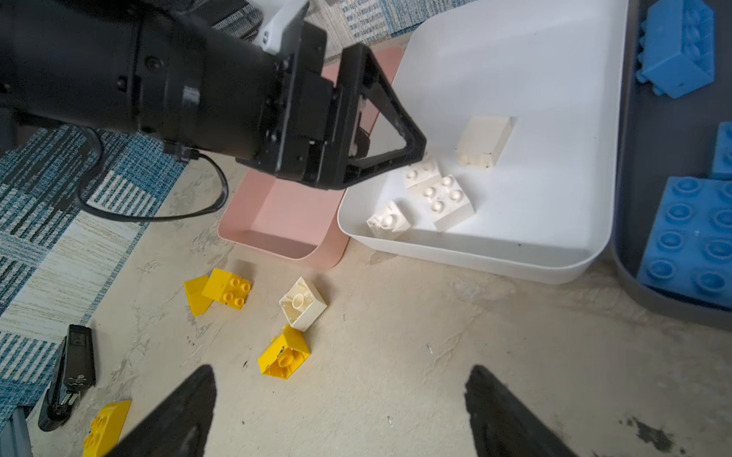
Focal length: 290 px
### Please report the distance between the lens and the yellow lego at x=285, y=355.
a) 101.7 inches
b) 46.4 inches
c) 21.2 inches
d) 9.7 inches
d

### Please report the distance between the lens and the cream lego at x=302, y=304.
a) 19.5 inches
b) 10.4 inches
b

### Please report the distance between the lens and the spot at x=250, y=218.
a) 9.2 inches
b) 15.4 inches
b

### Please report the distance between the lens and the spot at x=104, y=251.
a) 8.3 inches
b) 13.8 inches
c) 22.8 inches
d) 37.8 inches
c

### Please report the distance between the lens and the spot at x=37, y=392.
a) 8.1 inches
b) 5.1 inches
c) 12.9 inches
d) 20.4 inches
d

